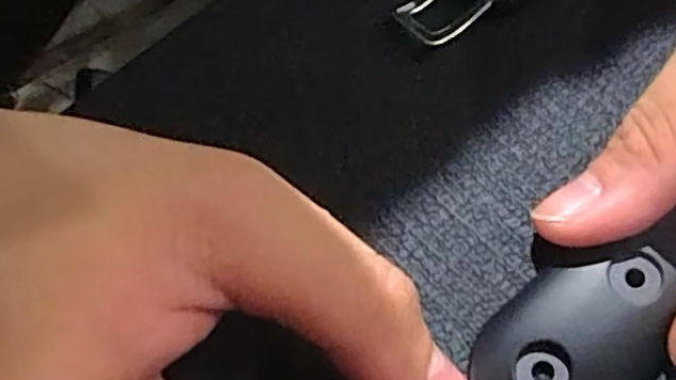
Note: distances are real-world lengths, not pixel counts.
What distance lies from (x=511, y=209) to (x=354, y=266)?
0.167ft

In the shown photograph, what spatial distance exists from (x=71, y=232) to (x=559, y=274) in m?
0.092

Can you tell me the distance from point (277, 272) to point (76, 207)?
0.108 ft

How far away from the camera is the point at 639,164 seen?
5.40 inches

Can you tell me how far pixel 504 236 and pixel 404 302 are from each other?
0.132 ft

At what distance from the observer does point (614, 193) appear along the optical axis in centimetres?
13.9

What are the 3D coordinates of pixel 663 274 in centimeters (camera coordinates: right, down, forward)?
(6.6, 1.8, 13.9)

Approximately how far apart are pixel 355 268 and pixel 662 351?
0.213ft

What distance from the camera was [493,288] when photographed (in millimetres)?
154

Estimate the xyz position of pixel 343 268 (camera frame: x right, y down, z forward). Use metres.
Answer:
(0.001, 0.014, 0.127)

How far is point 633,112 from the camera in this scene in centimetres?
14.2

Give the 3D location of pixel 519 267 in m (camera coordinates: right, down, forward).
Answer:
(0.040, 0.017, 0.154)

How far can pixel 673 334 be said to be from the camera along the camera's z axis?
133 mm

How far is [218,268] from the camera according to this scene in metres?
0.126

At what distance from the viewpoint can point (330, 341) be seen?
12.6 cm

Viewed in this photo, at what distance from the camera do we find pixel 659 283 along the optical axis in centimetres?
13.9

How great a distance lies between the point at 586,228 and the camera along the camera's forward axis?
0.140m
